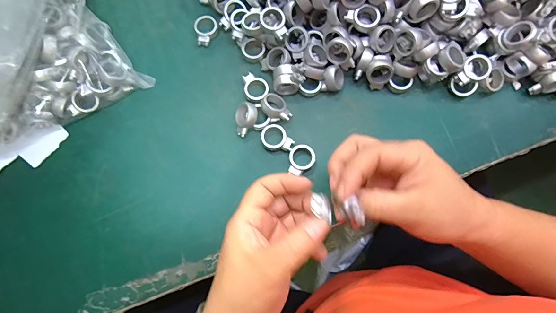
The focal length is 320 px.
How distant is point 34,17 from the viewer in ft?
0.85

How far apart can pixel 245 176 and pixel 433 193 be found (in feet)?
0.57

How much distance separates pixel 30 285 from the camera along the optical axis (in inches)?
11.79

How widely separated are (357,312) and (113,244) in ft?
0.79

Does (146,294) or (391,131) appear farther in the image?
(391,131)

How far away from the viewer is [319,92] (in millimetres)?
338

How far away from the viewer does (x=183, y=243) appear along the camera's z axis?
304 millimetres

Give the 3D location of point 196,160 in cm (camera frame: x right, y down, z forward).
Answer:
(-8.4, 0.5, 32.4)

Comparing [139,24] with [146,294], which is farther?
[139,24]

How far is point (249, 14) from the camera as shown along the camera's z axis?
335 millimetres

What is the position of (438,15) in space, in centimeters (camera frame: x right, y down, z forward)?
(15.9, -14.0, 31.4)

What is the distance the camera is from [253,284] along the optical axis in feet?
0.69

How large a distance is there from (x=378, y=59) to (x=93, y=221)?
1.075 feet

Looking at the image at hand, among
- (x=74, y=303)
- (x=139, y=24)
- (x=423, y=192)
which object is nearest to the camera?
(x=423, y=192)

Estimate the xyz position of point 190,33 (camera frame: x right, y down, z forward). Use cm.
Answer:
(-9.9, -13.9, 36.0)

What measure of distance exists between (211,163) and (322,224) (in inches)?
5.82

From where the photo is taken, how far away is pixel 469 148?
0.32 metres

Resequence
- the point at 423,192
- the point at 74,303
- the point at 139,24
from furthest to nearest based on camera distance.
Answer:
the point at 139,24
the point at 74,303
the point at 423,192

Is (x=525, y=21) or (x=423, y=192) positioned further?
(x=525, y=21)

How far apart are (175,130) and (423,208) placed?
24.5cm

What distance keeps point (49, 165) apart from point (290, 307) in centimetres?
37.3

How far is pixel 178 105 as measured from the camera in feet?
1.11

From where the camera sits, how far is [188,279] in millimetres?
298
